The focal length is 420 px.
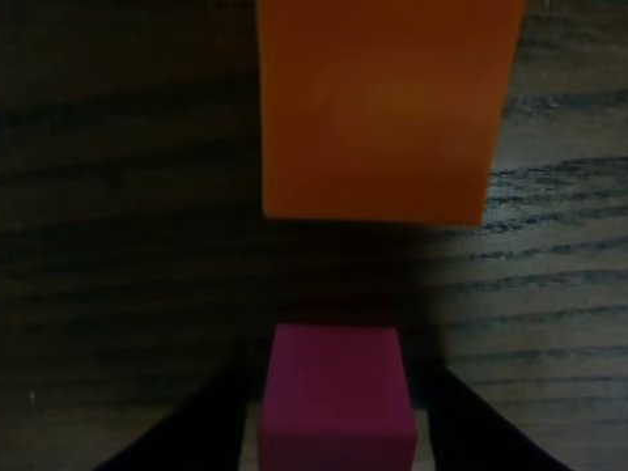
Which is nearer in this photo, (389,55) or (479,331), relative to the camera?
(389,55)

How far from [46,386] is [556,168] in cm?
11.8

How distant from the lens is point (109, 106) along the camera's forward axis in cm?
7.1

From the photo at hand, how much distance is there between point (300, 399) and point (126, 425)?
59 mm

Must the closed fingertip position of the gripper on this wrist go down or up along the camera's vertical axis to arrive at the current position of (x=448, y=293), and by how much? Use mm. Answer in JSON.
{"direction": "up", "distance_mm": 24}

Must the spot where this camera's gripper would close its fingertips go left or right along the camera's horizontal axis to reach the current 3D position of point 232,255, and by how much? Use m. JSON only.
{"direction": "left", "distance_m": 0.020}

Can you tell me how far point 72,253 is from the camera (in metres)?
0.084

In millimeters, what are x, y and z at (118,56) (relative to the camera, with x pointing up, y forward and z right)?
(28, 68, -31)

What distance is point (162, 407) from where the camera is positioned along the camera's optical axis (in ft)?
0.334

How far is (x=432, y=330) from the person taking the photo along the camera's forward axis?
0.290 ft

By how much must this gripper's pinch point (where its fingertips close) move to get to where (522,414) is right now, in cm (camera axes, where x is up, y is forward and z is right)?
(-0.6, 0.1, 4.5)

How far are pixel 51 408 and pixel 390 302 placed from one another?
0.279 ft

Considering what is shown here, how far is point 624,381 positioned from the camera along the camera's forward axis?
0.302 feet

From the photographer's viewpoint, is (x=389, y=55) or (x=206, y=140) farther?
(x=206, y=140)

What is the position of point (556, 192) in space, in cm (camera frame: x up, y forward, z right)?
(0.8, 7.4, 4.4)

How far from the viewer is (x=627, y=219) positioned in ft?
0.247

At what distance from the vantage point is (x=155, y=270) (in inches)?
3.35

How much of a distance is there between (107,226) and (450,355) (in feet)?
0.245

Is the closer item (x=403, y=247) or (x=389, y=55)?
(x=389, y=55)

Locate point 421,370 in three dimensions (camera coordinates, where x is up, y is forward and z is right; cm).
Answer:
(-3.0, 9.3, 2.4)

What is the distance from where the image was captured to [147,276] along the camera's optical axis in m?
0.086

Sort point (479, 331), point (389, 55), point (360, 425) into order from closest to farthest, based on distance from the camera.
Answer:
point (389, 55), point (360, 425), point (479, 331)

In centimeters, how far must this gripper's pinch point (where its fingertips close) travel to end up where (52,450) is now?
7.5

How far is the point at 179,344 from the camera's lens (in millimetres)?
93

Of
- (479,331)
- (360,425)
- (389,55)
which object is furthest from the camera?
(479,331)
